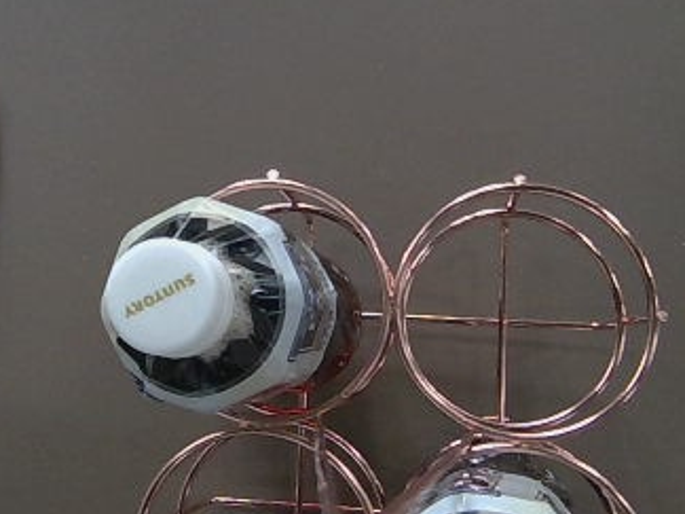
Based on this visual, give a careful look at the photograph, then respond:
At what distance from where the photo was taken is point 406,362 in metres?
0.447

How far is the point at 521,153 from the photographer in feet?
1.577

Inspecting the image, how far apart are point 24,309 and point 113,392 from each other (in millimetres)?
61

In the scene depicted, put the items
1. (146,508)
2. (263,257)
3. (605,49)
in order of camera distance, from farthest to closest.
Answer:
(605,49), (146,508), (263,257)

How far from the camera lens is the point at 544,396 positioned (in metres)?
0.465

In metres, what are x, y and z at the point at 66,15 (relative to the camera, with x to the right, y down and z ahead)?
(-0.141, -0.124, 0.493)

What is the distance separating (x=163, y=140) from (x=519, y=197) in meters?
0.175

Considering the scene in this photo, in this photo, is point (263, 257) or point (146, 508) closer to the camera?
point (263, 257)

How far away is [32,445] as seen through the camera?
0.464m

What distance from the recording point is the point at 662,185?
1.568 ft

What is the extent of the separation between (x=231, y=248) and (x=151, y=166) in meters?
0.201

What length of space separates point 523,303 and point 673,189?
8.9cm

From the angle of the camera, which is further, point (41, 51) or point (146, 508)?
point (41, 51)

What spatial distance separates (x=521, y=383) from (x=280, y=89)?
0.183 meters

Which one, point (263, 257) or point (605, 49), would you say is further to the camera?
point (605, 49)

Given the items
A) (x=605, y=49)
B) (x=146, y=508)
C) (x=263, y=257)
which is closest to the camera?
(x=263, y=257)

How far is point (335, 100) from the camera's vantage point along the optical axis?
485 mm

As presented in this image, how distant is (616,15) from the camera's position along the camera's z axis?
1.605 feet

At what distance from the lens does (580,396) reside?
1.527 feet

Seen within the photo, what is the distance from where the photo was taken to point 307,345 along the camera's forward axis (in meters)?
0.326

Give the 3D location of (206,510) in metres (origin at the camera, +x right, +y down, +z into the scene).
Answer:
(-0.064, 0.119, 0.459)

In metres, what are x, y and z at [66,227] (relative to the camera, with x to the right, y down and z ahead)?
(-0.137, -0.015, 0.478)

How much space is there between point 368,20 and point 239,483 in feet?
0.768
